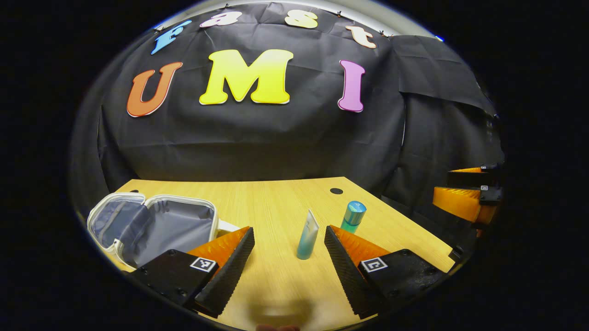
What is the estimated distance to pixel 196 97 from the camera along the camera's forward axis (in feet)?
1.282

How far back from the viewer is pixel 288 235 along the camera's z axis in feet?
1.011

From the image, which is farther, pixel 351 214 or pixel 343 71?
pixel 343 71

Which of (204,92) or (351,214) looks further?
(204,92)

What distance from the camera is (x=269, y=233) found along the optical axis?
1.014ft

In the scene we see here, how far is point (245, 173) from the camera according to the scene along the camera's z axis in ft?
1.817

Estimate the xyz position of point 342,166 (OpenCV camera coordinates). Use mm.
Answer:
(232, -4, 660)

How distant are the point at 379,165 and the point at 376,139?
0.561 feet

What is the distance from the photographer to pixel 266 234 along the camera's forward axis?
306 mm

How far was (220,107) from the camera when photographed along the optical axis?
0.434 metres

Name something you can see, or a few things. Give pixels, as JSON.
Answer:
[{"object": "tube", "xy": [308, 235]}]

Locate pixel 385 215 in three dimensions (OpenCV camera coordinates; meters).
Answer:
(0.314, 0.185, 0.398)

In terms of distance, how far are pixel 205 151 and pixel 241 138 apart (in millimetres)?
152

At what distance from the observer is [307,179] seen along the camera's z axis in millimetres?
633

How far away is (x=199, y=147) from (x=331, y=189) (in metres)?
0.541

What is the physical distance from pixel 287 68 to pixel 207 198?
0.614 m

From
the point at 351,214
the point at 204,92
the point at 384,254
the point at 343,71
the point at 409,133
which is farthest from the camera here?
the point at 409,133

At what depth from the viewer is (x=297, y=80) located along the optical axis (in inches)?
18.72
